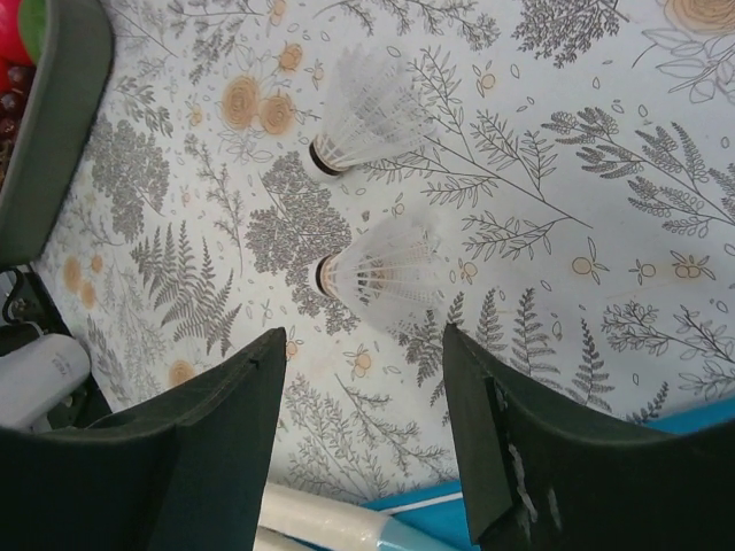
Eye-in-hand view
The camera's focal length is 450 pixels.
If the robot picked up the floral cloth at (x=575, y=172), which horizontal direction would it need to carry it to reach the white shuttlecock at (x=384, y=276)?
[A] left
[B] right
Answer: [A] left
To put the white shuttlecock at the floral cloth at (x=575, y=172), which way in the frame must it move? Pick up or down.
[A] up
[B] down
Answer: [A] up
